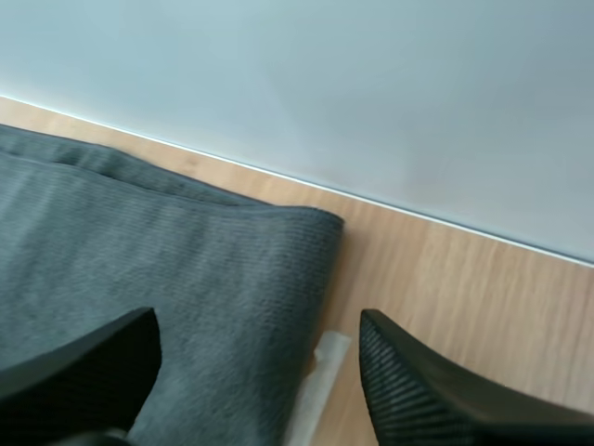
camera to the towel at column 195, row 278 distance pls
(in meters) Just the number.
0.189
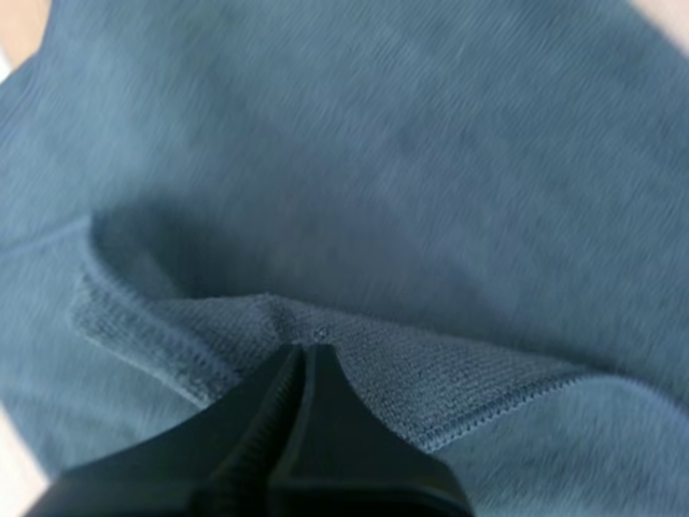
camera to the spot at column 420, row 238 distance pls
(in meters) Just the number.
0.166
